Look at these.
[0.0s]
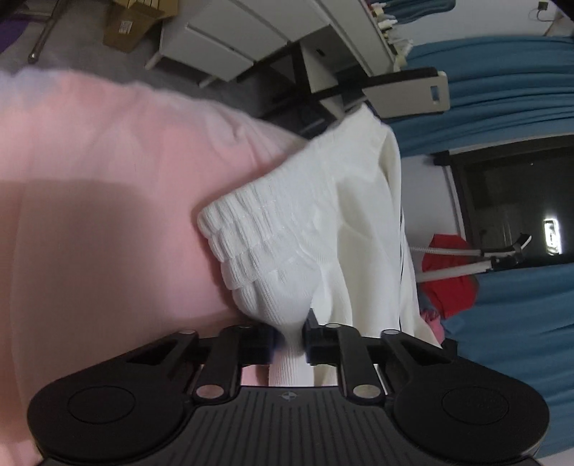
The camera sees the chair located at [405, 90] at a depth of 2.9 feet.
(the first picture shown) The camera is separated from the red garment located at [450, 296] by 3.9 feet.
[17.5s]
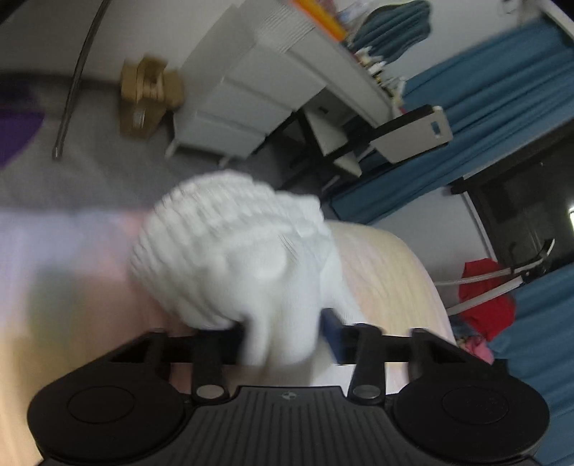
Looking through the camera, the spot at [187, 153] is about 3.8 feet away.
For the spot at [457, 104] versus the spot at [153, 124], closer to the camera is the spot at [153, 124].
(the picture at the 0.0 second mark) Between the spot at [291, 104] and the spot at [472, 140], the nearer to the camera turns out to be the spot at [291, 104].
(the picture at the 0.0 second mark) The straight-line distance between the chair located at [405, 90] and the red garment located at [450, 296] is 3.4 feet.
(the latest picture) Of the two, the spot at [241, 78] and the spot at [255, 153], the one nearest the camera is the spot at [241, 78].
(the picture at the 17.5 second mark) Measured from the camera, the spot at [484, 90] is 3.8 feet away.
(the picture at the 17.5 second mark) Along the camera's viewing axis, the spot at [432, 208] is 5.4 feet out.
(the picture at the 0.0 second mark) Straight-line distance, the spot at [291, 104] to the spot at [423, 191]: 3.5 feet.
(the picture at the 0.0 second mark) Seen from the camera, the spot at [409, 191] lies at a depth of 5.4 feet.
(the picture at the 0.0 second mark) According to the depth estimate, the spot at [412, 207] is 5.4 feet from the camera.
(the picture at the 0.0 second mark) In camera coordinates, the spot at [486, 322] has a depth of 4.6 feet.
